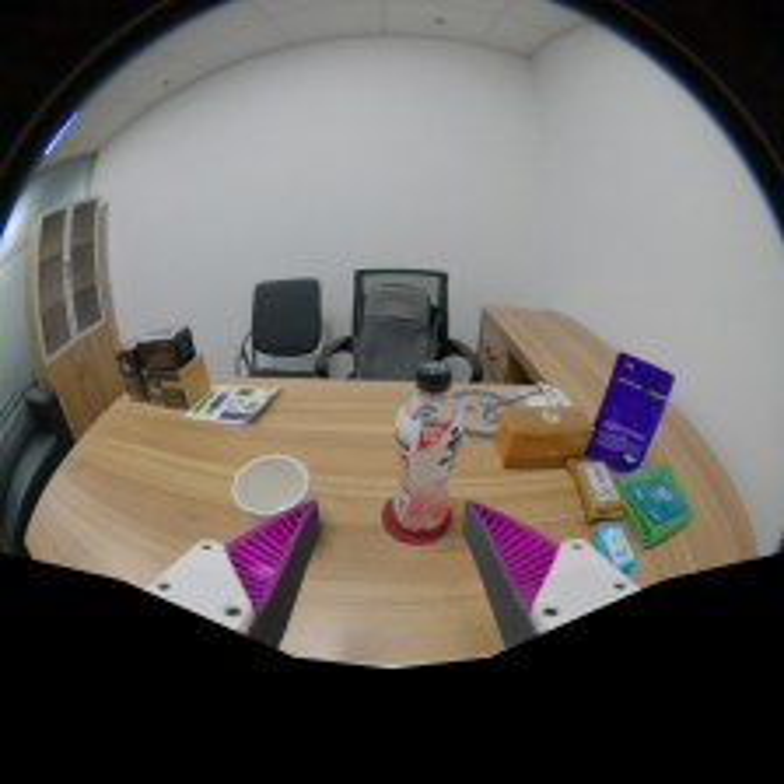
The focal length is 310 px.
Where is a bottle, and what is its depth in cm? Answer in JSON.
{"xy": [428, 428], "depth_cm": 26.5}
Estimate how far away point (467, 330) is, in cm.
175.1
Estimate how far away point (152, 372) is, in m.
0.527
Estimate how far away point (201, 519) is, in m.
0.337
